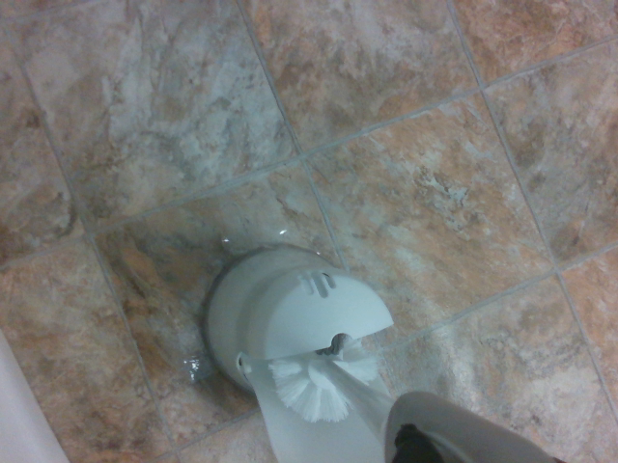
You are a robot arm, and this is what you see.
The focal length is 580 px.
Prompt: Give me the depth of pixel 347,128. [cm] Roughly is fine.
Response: It's roughly 49cm from the lens.

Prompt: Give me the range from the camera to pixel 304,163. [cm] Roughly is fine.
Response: 48cm from the camera.

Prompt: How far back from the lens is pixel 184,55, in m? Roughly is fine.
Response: Approximately 0.47m.

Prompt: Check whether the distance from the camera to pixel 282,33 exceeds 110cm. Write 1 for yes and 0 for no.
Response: 0

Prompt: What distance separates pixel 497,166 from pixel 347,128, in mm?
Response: Best guess: 141mm.

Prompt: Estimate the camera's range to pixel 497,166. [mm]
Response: Close to 522mm.

